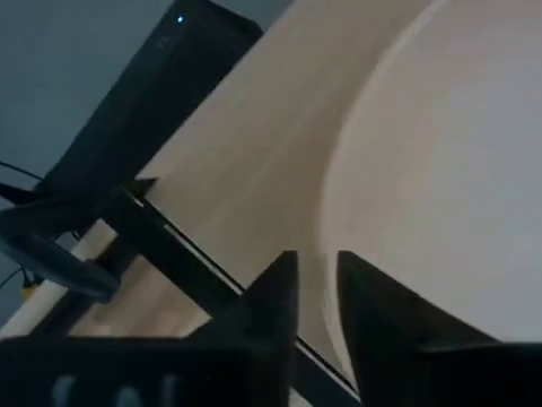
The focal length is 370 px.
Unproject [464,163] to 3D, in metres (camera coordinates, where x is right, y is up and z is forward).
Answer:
(0.072, 0.015, 0.132)

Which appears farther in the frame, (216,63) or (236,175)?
(216,63)

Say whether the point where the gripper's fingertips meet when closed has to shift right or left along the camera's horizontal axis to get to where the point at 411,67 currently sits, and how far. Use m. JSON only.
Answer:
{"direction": "right", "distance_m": 0.031}

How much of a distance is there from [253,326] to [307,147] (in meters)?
0.085

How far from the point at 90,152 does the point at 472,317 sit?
0.891 feet

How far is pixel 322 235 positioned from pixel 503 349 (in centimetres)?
9.5

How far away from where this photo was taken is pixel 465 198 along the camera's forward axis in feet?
0.441

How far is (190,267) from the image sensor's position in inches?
5.55

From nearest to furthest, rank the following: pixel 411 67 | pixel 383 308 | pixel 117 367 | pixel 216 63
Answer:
pixel 117 367, pixel 383 308, pixel 411 67, pixel 216 63

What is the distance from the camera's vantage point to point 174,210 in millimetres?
140

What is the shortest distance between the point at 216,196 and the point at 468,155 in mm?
95

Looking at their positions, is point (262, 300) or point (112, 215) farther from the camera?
point (112, 215)

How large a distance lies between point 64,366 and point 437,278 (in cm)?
13.3

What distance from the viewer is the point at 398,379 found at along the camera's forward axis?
0.062 meters

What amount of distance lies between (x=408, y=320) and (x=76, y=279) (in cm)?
23.3

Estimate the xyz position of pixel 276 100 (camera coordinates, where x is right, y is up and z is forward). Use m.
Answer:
(0.002, 0.038, 0.134)

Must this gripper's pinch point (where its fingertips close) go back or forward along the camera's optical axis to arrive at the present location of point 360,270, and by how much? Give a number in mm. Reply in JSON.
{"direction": "back", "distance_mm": 20}

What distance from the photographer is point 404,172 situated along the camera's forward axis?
0.132 m

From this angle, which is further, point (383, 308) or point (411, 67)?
point (411, 67)

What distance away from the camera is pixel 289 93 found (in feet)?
0.440

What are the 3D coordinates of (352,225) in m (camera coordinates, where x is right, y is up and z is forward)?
(0.030, -0.008, 0.130)

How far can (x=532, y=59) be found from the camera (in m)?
0.124

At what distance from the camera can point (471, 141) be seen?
13.0 centimetres

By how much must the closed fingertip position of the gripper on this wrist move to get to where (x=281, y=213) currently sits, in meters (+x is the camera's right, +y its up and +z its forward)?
(-0.012, 0.017, 0.030)

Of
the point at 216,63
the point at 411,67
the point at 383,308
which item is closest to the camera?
the point at 383,308

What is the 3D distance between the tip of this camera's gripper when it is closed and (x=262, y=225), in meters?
0.038

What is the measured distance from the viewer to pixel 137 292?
0.295 m
